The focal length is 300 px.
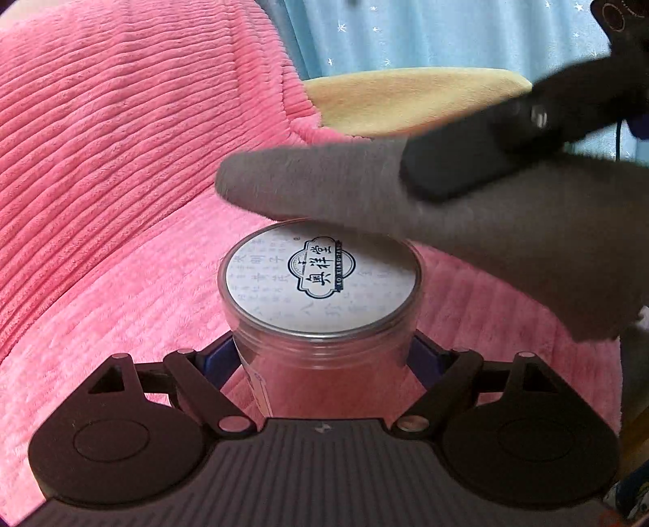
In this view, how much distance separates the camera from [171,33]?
0.334 metres

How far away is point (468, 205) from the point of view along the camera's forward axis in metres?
0.071

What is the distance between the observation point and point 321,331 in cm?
8.9

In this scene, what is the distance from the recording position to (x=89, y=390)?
0.063 metres

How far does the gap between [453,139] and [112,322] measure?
1.003ft

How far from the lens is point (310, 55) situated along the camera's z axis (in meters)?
0.597

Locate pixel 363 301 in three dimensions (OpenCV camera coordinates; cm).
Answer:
(1.2, 1.2, 9.7)

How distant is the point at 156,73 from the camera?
33.8 cm

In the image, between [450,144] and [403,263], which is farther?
[403,263]

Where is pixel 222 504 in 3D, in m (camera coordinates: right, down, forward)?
(-0.017, 0.040, 0.036)

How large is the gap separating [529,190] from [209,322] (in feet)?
0.739

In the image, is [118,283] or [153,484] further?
[118,283]

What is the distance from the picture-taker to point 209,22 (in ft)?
1.272

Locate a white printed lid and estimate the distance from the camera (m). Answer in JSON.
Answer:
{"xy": [320, 283], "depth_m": 0.103}

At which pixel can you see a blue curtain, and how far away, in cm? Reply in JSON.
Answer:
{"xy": [446, 32], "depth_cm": 48.1}

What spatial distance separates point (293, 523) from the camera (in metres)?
0.034

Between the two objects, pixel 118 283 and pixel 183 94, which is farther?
pixel 183 94

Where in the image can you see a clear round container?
(320, 357)

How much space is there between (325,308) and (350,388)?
0.103 feet

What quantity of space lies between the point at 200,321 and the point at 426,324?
17.2 cm

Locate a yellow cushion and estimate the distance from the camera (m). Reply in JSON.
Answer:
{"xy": [405, 97], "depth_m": 0.474}

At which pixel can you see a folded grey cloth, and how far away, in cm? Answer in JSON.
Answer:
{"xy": [426, 202], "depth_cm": 7.6}
